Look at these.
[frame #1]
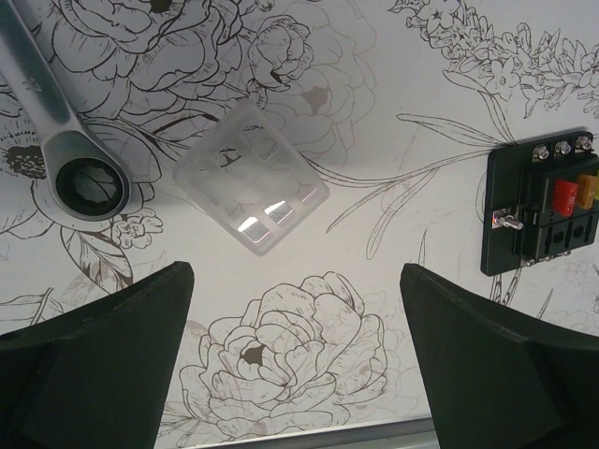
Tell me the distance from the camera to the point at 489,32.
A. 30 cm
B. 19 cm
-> B
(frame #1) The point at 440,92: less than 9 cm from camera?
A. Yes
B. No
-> B
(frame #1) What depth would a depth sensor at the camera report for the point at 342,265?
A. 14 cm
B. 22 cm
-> B
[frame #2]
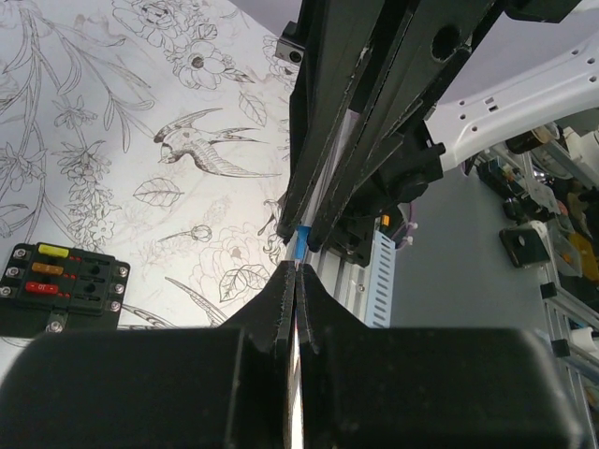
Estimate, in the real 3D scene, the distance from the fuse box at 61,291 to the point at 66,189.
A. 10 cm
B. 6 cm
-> A
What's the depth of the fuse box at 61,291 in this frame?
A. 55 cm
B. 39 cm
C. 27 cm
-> C
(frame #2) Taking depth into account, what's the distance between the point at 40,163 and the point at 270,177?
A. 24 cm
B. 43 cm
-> A
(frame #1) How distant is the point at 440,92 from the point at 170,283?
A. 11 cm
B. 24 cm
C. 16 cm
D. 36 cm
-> C
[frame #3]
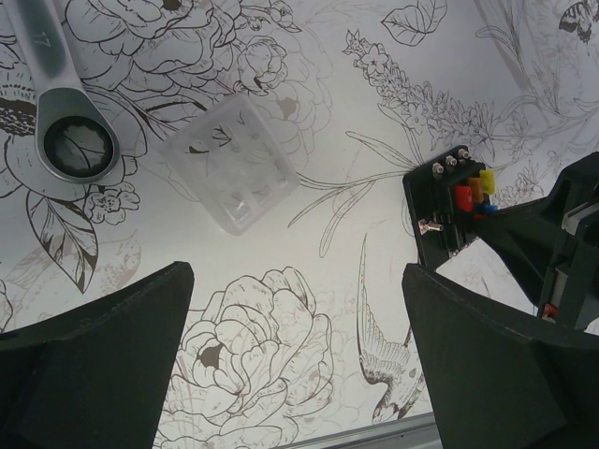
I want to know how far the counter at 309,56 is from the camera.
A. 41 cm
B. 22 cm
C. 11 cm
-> B
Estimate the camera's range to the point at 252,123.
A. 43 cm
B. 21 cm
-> B
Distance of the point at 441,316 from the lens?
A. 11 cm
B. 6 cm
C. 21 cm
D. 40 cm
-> A
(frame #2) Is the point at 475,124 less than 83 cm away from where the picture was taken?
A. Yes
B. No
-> A
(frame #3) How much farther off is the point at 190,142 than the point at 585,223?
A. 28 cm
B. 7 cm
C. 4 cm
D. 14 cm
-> C
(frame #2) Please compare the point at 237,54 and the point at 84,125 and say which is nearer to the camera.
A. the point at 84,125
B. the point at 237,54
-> A
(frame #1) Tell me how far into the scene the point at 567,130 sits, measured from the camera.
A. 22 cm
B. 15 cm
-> A
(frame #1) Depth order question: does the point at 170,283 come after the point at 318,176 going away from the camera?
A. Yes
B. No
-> B
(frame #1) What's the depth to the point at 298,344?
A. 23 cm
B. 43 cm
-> A
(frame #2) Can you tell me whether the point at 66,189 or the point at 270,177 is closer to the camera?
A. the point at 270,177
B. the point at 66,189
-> B
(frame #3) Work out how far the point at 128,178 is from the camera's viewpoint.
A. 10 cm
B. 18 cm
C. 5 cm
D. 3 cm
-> B
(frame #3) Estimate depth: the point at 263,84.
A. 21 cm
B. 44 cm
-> A
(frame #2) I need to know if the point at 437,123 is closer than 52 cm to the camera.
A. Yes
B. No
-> A
